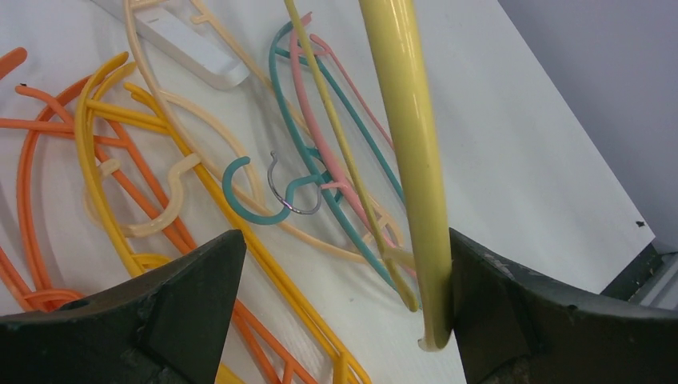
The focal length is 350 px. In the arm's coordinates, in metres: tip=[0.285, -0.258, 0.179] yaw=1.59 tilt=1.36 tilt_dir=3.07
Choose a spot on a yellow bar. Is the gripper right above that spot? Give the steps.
Yellow bar: pixel (422, 196)
Going straight down, the gripper lands at: (339, 236)
Offset right in the image ≈ 0.000 m
Offset up in the image ≈ -0.009 m (measured in the arm's xy plane; from this camera angle, the point appears above the landing spot)
Image right, in the arm's axes = (cos(yaw), sin(yaw)) = (cos(1.59), sin(1.59)) = (-0.019, 1.000)
Image up, in the arm's axes = (-sin(yaw), cos(yaw)) = (-1.000, -0.019)
Move = offset right * image right + offset up * image up = 0.000 * (-0.019, 1.000) + (-0.009) * (-1.000, -0.019) = (0.009, 0.000) m
Goal = tip + move = (0.285, -0.258) + (0.009, 0.000) = (0.294, -0.258) m
Distance to move = sqrt(0.009^2 + 0.000^2) = 0.009 m
Lined up (within 0.02 m)? 0.009 < 0.02, so yes
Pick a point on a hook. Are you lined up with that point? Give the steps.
Hook: pixel (265, 220)
Going straight down, the gripper lands at: (339, 236)
Offset right in the image ≈ -0.015 m
Offset up in the image ≈ 0.048 m
Image right, in the arm's axes = (cos(yaw), sin(yaw)) = (cos(1.59), sin(1.59)) = (-0.019, 1.000)
Image up, in the arm's axes = (-sin(yaw), cos(yaw)) = (-1.000, -0.019)
Move = offset right * image right + offset up * image up = -0.015 * (-0.019, 1.000) + 0.048 * (-1.000, -0.019) = (-0.048, -0.016) m
Goal = tip + move = (0.285, -0.258) + (-0.048, -0.016) = (0.237, -0.274) m
Distance to move = sqrt((-0.048)^2 + (-0.016)^2) = 0.051 m
Lined up (within 0.02 m)? 0.051 >= 0.02, so no
